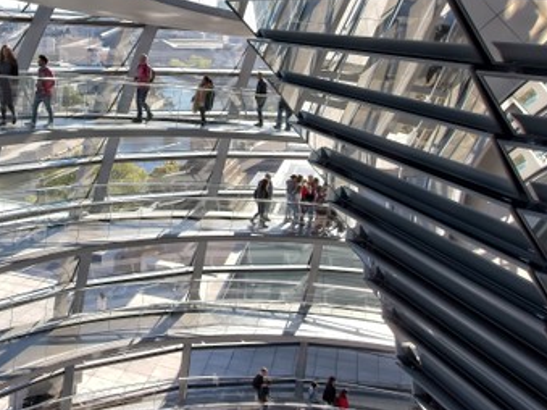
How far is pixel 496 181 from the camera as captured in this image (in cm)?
487

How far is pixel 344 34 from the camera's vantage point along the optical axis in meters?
5.36

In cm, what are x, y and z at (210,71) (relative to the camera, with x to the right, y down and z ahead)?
(-193, -410, 2508)

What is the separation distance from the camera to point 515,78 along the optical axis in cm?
405

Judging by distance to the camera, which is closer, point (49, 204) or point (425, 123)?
point (425, 123)

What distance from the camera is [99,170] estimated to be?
22.2 metres

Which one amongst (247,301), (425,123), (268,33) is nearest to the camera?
(425,123)

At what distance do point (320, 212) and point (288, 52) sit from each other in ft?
46.7

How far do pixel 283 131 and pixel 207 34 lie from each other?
5546mm

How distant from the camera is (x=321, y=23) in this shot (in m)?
5.56

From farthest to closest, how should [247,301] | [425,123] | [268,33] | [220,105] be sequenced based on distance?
[247,301]
[220,105]
[268,33]
[425,123]

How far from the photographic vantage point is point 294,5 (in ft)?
18.7

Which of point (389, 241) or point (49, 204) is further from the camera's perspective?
point (49, 204)

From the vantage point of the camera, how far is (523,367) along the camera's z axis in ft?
20.9

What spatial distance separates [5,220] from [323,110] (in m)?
13.4

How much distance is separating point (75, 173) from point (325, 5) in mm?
17357

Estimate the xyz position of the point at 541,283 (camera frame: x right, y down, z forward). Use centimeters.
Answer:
(148, 42, 502)

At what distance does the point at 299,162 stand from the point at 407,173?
20.1 meters

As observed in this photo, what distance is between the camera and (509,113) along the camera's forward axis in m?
4.38

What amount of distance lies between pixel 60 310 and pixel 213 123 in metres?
6.64

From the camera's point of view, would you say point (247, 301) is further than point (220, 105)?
Yes

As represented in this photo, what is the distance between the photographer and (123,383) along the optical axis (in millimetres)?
21520

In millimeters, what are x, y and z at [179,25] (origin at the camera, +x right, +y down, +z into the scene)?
(-2201, -4261, 19114)
